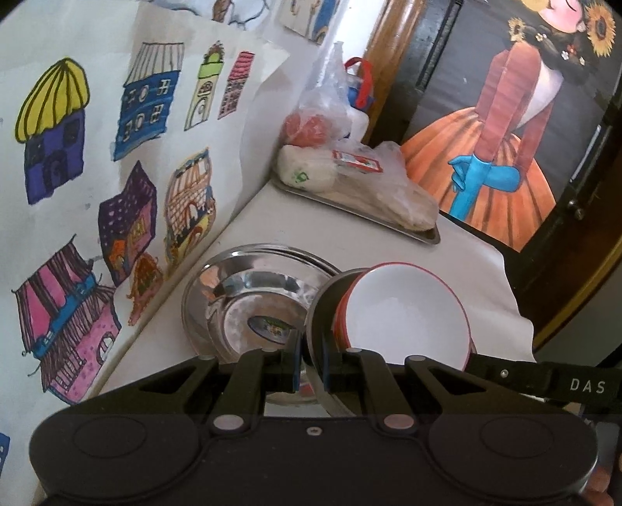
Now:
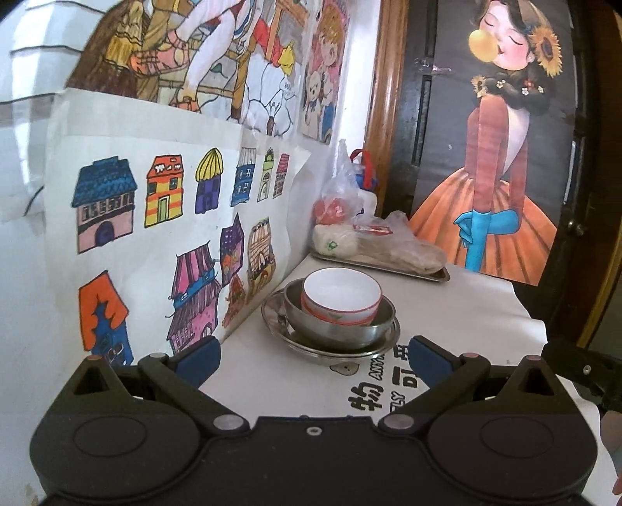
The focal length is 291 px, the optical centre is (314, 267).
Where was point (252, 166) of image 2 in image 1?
[173, 73]
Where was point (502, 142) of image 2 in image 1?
[524, 96]
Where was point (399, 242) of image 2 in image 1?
[388, 185]
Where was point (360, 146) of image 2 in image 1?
[360, 54]
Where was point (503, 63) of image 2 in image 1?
[550, 18]
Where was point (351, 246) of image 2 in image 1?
[326, 181]
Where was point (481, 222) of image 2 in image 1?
[479, 170]
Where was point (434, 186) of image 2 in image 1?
[436, 117]
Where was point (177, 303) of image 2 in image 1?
[39, 351]
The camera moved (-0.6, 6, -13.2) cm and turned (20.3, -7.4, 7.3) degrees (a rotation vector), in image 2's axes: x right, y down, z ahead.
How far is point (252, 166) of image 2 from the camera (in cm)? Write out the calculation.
In image 1: (173, 73)
Lens distortion: too large to triangulate
Depth ≈ 29.4 cm
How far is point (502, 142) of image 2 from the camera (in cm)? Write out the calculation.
In image 1: (524, 96)
Lens distortion: too large to triangulate
Depth ≈ 76.8 cm
